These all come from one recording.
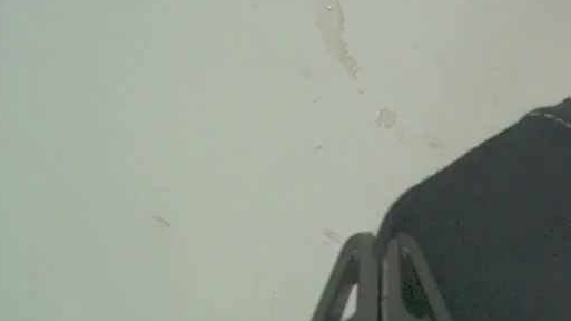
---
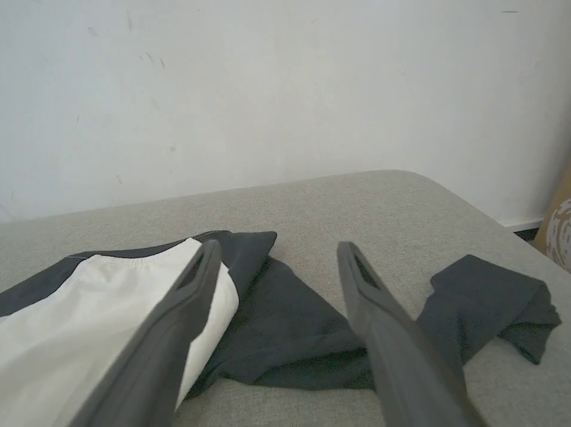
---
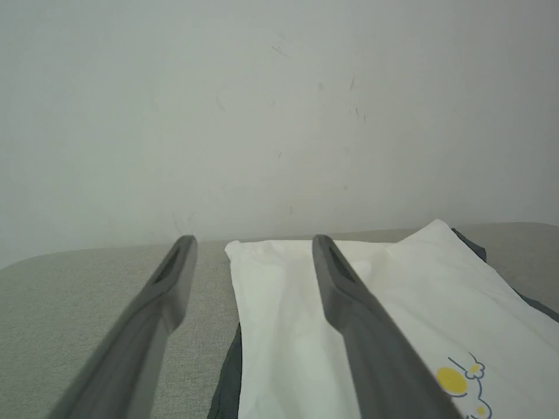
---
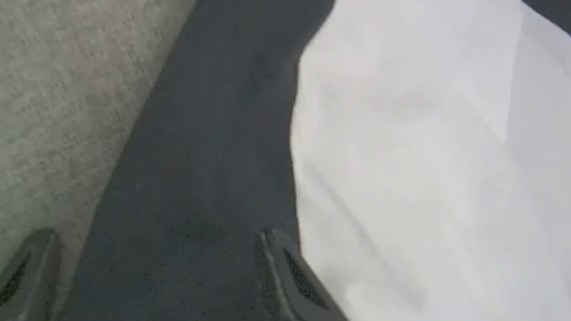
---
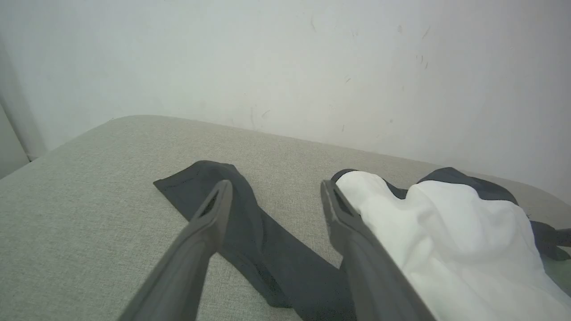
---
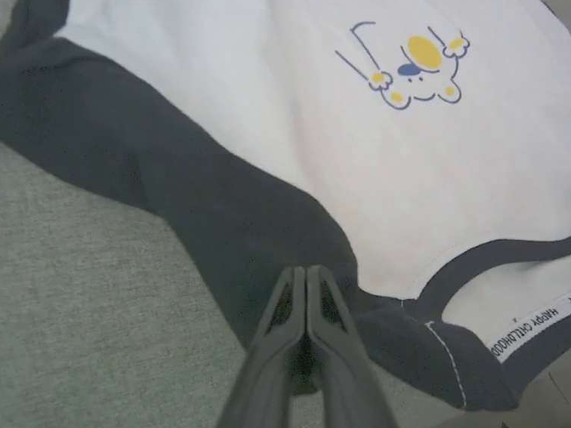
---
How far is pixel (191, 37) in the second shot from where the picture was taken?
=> It's roughly 46cm from the lens.
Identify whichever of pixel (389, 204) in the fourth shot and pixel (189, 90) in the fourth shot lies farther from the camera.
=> Farther: pixel (389, 204) in the fourth shot
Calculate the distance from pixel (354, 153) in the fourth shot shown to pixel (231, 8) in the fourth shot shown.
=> About 6cm, straight-line.
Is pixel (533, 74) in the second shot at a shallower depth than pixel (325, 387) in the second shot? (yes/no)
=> no
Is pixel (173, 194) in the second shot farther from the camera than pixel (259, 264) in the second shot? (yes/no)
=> yes
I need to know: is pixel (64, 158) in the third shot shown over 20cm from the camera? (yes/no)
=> yes
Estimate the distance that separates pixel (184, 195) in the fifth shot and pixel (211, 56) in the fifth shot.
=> Roughly 40cm in a straight line.
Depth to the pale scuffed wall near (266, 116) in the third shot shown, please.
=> 54cm or so.
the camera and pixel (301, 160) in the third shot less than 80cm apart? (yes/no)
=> yes
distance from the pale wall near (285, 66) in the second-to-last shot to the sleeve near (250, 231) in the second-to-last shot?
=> Best guess: 43cm.
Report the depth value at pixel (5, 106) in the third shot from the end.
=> I'd say 8cm.
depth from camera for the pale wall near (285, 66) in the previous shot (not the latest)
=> I'd say 53cm.
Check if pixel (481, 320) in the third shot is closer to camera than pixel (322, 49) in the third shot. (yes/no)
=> yes
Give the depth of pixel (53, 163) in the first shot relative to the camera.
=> Somewhere near 36cm.
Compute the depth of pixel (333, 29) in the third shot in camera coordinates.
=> The camera is 50cm from pixel (333, 29) in the third shot.
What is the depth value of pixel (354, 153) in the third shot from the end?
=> The depth is 16cm.
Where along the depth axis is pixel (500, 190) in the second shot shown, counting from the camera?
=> About 72cm.
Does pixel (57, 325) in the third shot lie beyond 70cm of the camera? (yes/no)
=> no
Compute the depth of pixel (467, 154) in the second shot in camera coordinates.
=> Maybe 65cm.
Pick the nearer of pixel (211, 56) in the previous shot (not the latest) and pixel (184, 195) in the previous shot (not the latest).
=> Pixel (184, 195) in the previous shot (not the latest), I think.
